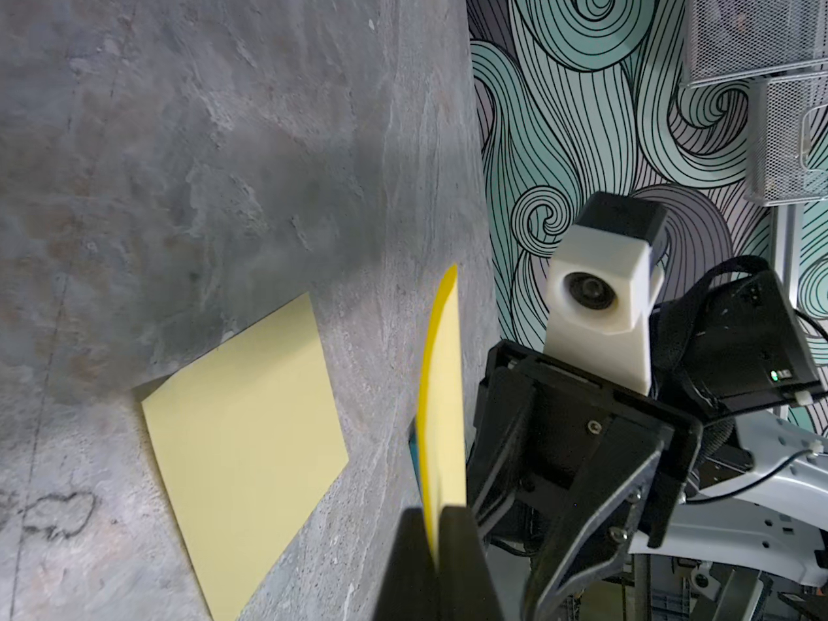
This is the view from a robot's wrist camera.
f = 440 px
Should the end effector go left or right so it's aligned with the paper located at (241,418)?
left

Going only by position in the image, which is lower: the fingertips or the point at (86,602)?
the point at (86,602)

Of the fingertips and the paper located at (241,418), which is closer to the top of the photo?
the paper located at (241,418)

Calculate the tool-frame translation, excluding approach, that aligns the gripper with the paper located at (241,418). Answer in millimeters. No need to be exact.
left by 99; down by 71

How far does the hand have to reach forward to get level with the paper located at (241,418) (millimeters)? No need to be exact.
107

